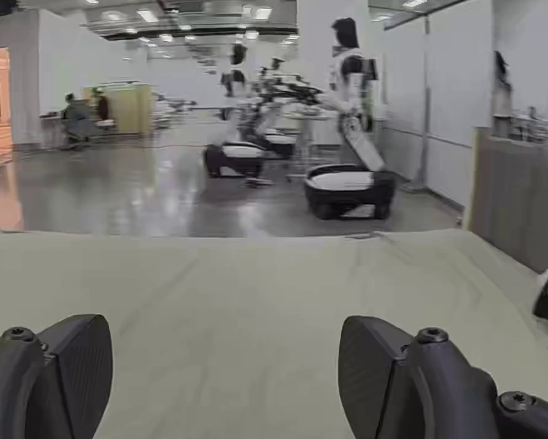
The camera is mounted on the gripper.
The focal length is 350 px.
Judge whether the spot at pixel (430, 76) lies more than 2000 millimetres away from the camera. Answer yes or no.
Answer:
Yes.
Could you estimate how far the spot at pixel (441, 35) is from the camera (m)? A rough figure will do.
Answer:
2.74 metres.
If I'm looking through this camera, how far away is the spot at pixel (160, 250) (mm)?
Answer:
1042 millimetres.
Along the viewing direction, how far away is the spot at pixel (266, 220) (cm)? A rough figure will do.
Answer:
278 centimetres.
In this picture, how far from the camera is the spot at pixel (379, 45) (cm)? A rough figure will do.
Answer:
402 centimetres.
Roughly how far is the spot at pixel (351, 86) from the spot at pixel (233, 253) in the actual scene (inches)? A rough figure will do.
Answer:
73 inches.
